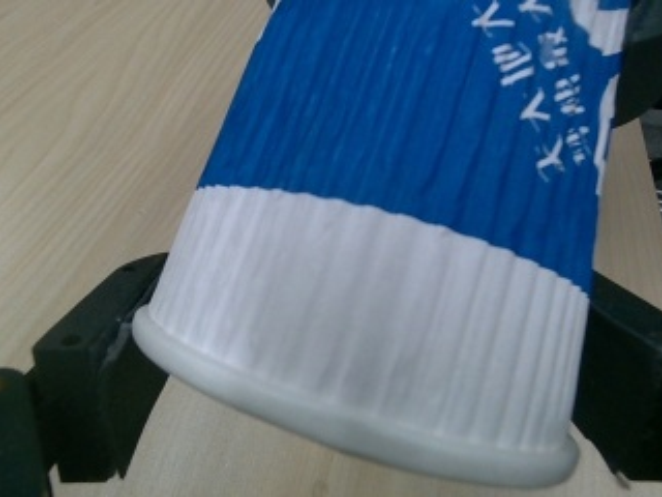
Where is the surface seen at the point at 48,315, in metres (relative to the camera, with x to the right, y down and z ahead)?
(-0.130, 0.031, 0.197)

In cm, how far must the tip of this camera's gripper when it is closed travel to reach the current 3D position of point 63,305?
15.5

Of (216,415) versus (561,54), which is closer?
(561,54)

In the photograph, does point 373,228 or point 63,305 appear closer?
point 373,228

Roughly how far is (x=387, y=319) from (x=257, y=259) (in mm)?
21

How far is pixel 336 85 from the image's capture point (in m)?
0.071

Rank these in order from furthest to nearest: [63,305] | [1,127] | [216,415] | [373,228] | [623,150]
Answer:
[623,150], [1,127], [63,305], [216,415], [373,228]

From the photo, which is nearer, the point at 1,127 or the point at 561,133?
the point at 561,133

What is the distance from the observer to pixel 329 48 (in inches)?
2.84

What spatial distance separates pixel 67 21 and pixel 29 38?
34mm

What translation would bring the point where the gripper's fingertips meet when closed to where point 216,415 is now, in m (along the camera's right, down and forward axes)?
(-0.050, 0.060, 0.066)

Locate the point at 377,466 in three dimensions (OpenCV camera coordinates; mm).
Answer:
(18, 85, 175)

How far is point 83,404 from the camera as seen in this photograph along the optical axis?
6.6 centimetres

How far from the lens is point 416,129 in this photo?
0.221 feet

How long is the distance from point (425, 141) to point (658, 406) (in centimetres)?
5.0

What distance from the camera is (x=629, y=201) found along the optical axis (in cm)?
28.0

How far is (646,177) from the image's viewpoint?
0.969 feet

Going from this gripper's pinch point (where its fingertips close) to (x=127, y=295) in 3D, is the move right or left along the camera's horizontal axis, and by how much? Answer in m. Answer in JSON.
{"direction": "left", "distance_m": 0.039}

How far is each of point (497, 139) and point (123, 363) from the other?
6.8 cm

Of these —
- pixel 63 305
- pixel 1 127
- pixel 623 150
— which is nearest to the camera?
pixel 63 305

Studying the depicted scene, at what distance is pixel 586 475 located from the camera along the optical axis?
181mm

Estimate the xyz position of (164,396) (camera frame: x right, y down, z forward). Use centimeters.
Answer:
(-6.9, 6.1, 18.2)

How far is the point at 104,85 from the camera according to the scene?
11.89 inches

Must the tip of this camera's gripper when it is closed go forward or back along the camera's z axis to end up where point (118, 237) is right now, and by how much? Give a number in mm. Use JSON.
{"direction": "forward", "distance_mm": 113}

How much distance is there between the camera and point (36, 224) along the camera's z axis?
22.6cm

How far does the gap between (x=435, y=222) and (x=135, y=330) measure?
4.8 centimetres

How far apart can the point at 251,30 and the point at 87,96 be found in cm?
14.4
